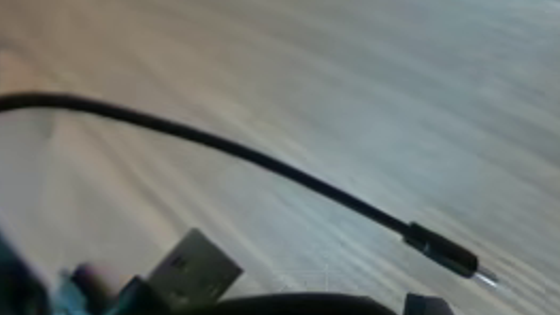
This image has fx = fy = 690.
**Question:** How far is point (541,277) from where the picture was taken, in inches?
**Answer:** Point (541,277) sits about 11.3 inches away.

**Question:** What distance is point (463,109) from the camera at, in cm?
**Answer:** Approximately 30.1 centimeters.

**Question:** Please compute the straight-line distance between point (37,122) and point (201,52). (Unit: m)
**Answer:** Close to 0.266 meters.

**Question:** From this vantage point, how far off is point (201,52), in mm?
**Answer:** Its depth is about 447 millimeters.

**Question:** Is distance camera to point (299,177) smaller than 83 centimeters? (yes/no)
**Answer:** Yes

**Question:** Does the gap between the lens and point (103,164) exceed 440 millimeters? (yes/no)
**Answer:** Yes

